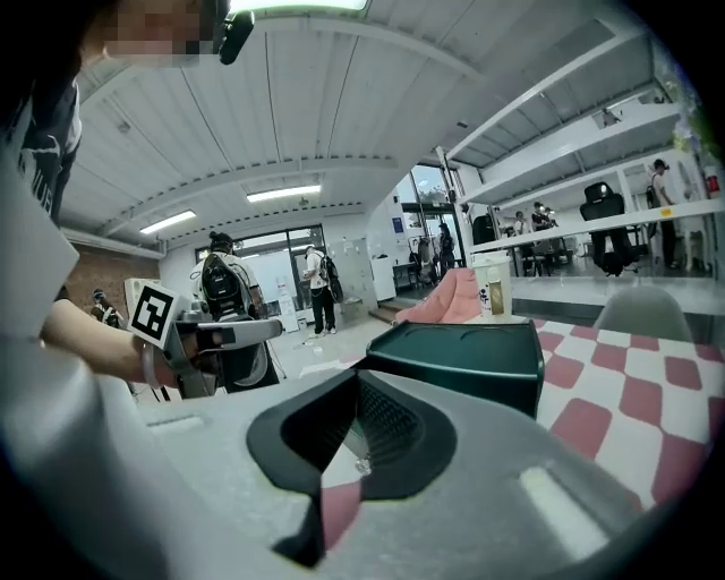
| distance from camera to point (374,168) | 2.57 m |
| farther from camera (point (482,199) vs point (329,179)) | point (329,179) |
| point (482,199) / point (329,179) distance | 2.76 m |
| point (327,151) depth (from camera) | 2.18 m |
